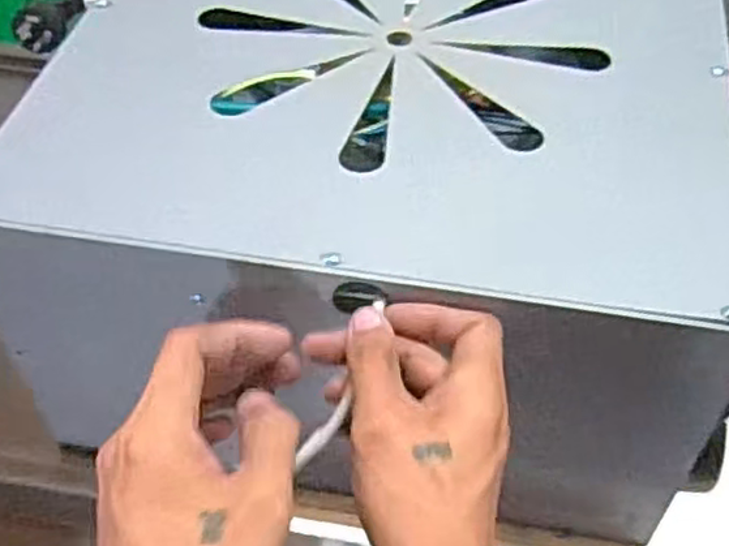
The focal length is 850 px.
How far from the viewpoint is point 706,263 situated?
1.315 feet

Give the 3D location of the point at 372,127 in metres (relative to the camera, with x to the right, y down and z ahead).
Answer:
(0.005, -0.079, 0.476)

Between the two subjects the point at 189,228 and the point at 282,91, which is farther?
the point at 282,91

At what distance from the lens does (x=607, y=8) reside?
552mm

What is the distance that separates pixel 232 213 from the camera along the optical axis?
430 mm

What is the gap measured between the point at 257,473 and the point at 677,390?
11.39 inches

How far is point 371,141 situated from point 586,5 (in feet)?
0.63

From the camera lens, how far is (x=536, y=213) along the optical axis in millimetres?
436

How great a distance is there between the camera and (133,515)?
11.89 inches

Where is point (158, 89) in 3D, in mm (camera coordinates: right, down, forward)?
(-117, -104, 498)

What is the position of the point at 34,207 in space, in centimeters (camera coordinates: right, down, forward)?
(-16.4, -3.1, 43.1)

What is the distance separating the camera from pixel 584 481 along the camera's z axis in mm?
528

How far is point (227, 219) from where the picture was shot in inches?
16.82

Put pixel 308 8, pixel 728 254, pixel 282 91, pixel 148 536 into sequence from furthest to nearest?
pixel 308 8, pixel 282 91, pixel 728 254, pixel 148 536

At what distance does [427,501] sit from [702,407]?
0.784ft

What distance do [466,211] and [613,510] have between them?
0.748 ft

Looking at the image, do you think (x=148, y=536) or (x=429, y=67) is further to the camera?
(x=429, y=67)

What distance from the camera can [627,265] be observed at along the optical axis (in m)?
0.41

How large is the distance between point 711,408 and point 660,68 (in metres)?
0.20

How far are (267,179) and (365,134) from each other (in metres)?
0.06

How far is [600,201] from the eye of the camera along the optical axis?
1.440ft

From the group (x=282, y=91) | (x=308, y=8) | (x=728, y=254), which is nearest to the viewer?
(x=728, y=254)

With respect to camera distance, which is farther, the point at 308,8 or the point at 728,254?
the point at 308,8
